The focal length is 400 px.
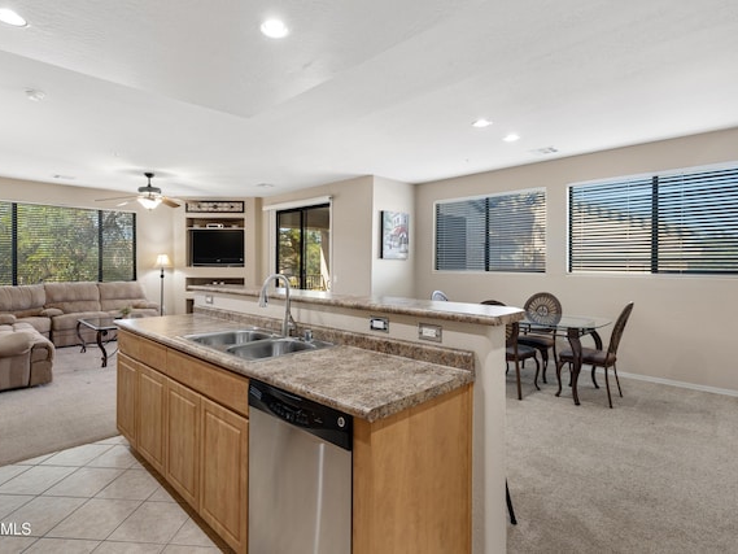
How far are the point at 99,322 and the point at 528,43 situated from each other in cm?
594

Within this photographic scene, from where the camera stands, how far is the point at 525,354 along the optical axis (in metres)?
4.18

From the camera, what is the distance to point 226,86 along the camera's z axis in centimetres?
262

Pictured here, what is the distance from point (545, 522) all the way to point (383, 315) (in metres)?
1.36

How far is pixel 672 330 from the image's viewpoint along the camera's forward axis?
4.49 meters

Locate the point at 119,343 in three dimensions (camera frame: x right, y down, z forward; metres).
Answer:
(-1.79, 0.47, 2.82)

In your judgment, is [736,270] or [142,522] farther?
[736,270]

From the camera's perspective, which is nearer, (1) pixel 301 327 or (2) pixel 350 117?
(1) pixel 301 327

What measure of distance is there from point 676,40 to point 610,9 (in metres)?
0.66

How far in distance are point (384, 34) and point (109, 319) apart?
569 cm

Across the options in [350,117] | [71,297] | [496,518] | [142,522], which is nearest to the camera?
[496,518]

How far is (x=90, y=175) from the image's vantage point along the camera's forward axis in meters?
6.08

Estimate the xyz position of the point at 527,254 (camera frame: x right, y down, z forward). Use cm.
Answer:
(217, -30, 563)

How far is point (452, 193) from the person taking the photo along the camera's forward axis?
6.37 meters

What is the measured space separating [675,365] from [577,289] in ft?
4.07

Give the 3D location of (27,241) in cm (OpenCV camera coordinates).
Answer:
(-576, -59, 658)

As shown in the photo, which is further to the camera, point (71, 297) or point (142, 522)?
point (71, 297)

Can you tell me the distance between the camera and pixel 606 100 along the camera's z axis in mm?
3403

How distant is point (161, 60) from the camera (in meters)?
2.26

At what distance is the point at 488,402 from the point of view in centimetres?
164

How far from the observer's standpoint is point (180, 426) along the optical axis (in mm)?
2073

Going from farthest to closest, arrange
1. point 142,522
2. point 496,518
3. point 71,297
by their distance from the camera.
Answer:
1. point 71,297
2. point 142,522
3. point 496,518

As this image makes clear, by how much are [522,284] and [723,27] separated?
356 cm
